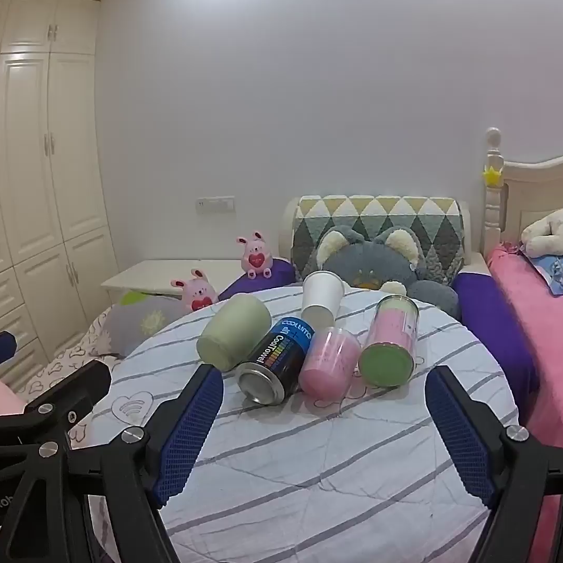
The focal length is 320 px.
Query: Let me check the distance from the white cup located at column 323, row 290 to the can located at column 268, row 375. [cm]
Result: Roughly 21 centimetres.
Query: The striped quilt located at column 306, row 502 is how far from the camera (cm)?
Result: 23 centimetres from the camera.
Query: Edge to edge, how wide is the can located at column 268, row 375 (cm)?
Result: About 6 centimetres across.
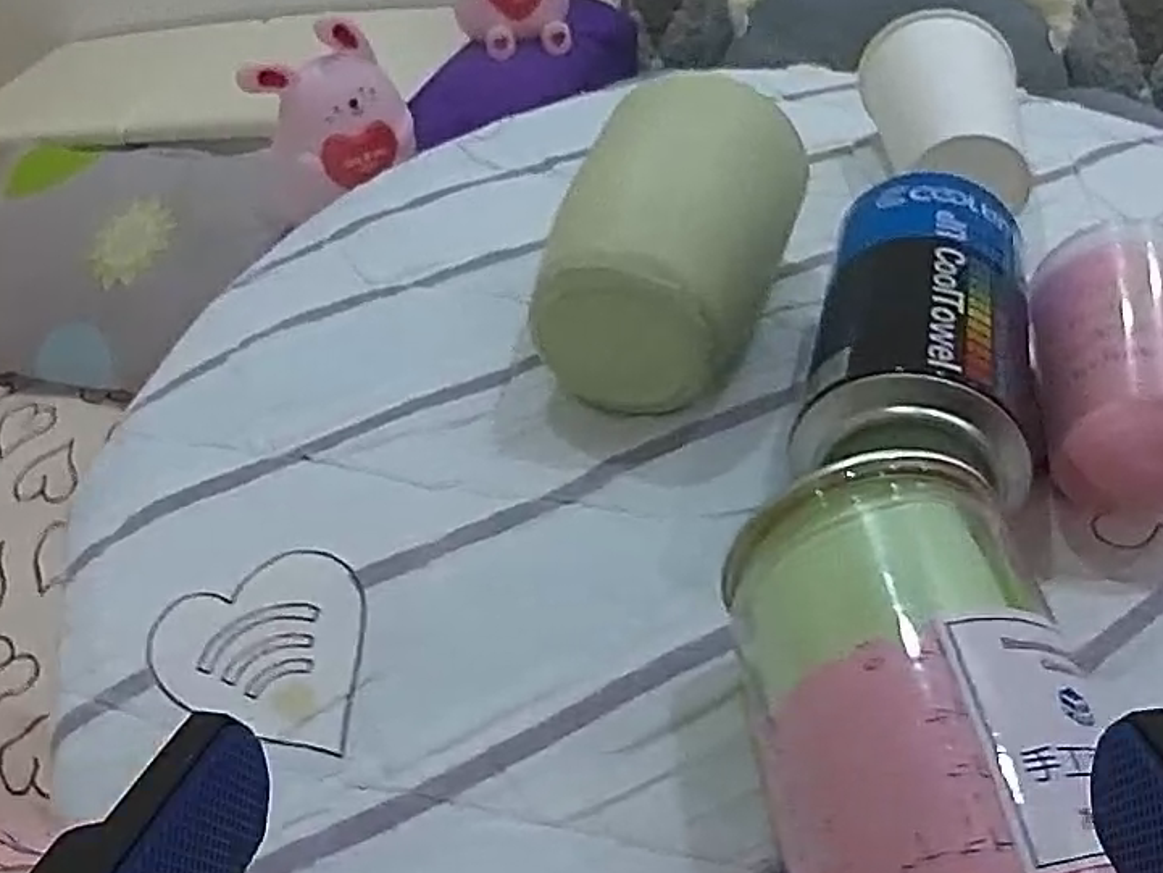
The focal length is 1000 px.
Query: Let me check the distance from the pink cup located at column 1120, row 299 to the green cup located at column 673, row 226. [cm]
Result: Roughly 13 centimetres.
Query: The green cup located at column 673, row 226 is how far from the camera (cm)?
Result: 28 centimetres from the camera.
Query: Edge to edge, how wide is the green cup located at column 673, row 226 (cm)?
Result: About 7 centimetres across.
